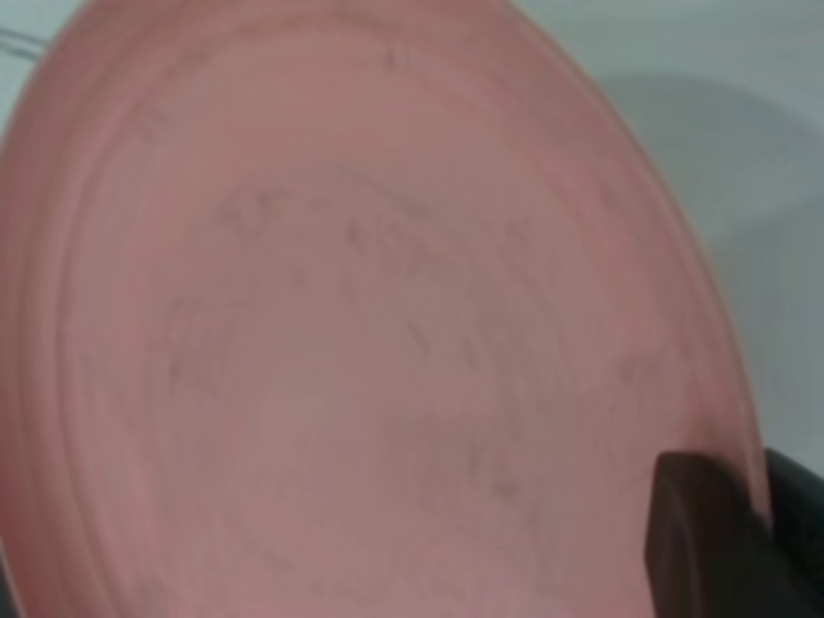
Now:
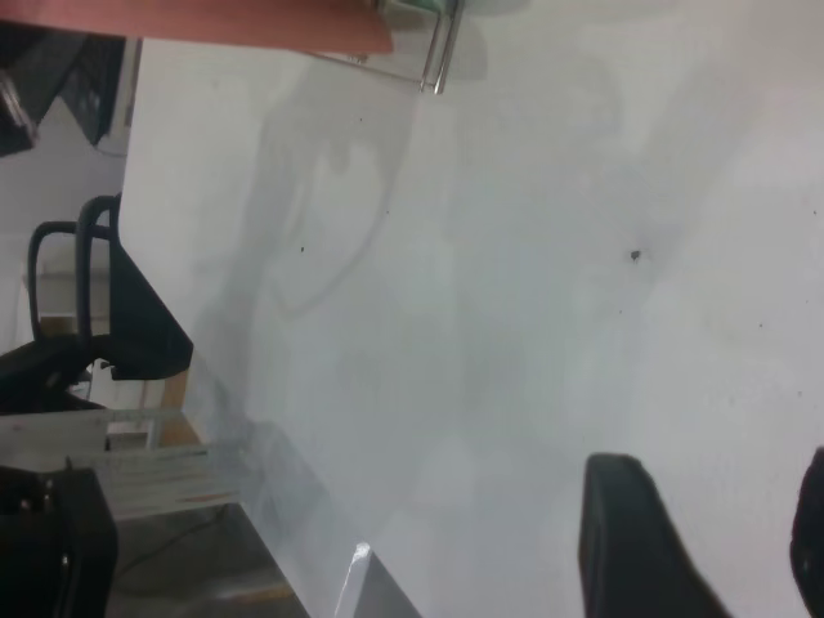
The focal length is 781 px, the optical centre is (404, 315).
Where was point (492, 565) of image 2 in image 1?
out of view
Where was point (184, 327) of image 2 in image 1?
out of view
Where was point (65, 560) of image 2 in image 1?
out of view
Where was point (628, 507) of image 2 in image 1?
on the gripper
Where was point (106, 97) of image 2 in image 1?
out of view
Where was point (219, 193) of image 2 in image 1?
out of view
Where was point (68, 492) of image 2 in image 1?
out of view
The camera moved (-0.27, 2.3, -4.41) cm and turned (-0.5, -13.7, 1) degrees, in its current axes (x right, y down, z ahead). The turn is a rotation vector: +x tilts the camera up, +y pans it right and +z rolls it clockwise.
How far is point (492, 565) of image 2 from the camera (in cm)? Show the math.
Same point in image 1: out of view, so can't triangulate
Depth by eye ≈ 39.4 cm
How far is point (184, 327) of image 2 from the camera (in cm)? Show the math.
Same point in image 1: out of view, so can't triangulate
Depth by eye ≈ 74.5 cm
